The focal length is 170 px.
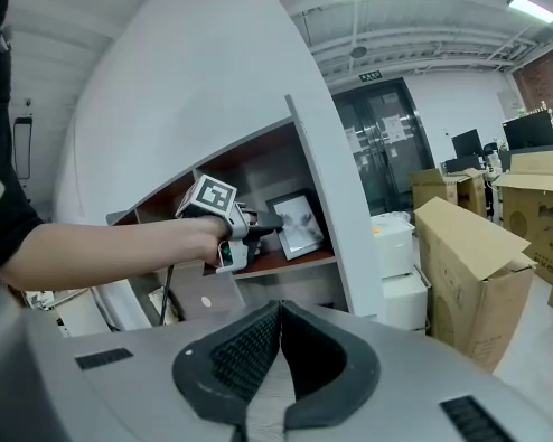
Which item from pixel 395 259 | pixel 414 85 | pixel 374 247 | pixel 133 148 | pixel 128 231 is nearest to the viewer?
pixel 128 231

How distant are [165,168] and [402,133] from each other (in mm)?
3417

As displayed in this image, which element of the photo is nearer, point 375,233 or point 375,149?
point 375,233

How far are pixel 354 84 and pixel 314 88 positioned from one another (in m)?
2.833

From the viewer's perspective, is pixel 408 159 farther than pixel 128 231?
Yes

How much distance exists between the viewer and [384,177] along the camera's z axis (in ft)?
8.524

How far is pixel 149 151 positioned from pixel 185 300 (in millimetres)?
674

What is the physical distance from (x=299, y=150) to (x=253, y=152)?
0.117 metres

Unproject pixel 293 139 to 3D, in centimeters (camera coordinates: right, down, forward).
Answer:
(4.1, -19.5, 37.6)

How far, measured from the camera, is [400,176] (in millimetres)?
2503

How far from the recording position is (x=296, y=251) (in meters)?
0.377

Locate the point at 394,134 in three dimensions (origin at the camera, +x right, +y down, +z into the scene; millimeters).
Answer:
(2050, -1493, 2374)

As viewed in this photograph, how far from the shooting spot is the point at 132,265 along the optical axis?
17.4 cm

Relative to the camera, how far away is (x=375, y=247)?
1.318ft

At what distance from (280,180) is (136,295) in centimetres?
82.0

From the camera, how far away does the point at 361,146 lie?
8.558ft

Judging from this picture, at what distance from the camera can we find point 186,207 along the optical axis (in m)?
0.247

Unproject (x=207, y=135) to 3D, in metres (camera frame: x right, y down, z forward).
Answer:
(-0.220, -0.269, 0.481)

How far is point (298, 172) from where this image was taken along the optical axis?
1.389 feet

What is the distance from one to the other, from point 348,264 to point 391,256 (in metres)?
0.536

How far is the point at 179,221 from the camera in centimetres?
22.3

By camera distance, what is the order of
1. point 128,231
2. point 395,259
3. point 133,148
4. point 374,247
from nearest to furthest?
point 128,231, point 374,247, point 133,148, point 395,259

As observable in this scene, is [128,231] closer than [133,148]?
Yes
